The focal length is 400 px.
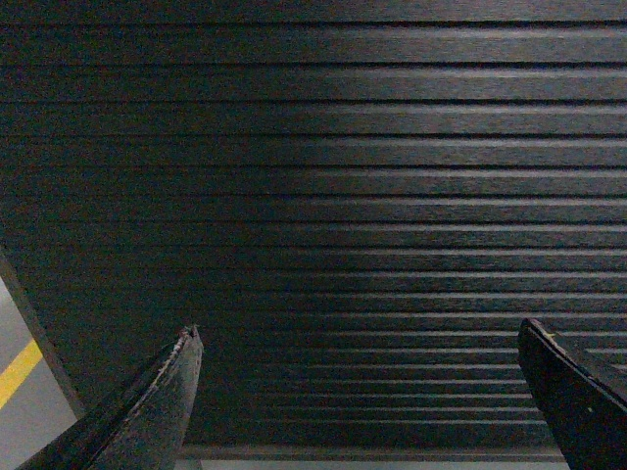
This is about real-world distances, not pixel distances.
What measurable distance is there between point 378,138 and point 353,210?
5.5cm

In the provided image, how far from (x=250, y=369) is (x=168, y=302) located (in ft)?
0.343

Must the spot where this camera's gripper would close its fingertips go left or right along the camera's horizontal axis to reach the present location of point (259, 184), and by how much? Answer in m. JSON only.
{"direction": "left", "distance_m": 0.054}

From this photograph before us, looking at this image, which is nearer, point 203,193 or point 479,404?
point 203,193

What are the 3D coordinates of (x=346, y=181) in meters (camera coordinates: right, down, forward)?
(0.017, -0.044, 0.280)

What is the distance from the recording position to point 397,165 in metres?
0.277

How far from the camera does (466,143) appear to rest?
0.269 m

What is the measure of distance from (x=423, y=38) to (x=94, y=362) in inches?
15.22

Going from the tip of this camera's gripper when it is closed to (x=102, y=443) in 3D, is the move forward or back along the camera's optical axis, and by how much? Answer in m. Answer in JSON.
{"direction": "back", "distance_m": 0.034}

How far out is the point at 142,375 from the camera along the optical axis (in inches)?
3.12

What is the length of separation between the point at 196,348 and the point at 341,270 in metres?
0.229

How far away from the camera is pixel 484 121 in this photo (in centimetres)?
26.1

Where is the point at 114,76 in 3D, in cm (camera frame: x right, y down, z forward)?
(-13.1, -10.5, 24.7)

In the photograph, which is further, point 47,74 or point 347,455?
point 347,455

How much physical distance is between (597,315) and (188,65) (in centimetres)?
37.5

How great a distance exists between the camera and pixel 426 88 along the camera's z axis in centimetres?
25.0

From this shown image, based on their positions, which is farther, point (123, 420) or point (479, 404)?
point (479, 404)

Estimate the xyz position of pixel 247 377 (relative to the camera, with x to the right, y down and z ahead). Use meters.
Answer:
(-0.074, 0.132, 0.386)

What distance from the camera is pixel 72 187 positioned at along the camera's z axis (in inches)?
11.23

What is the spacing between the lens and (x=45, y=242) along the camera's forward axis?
309 mm

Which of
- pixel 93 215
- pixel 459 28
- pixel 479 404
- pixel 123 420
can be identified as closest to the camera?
pixel 123 420

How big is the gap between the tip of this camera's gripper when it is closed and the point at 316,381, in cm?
31.0

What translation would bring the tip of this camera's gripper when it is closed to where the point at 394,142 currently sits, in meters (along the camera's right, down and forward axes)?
(0.040, -0.091, 0.167)

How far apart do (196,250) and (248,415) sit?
207 millimetres

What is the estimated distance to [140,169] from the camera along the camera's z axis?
278mm

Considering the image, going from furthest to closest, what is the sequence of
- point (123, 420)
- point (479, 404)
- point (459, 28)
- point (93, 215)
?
point (479, 404)
point (93, 215)
point (459, 28)
point (123, 420)

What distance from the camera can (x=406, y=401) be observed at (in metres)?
0.403
